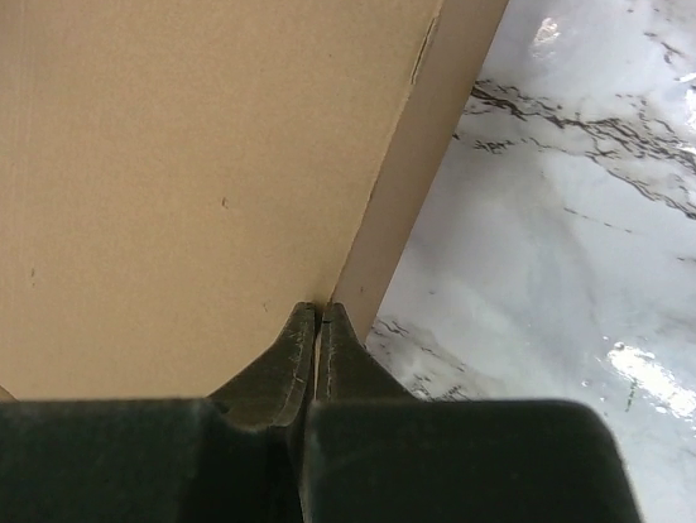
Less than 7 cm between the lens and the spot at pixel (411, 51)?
no
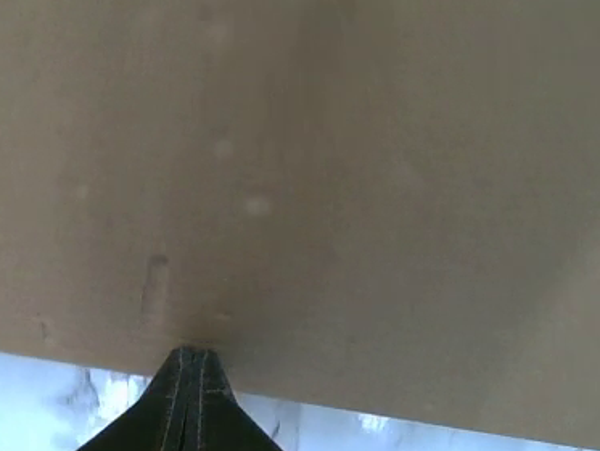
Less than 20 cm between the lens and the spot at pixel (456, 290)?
yes
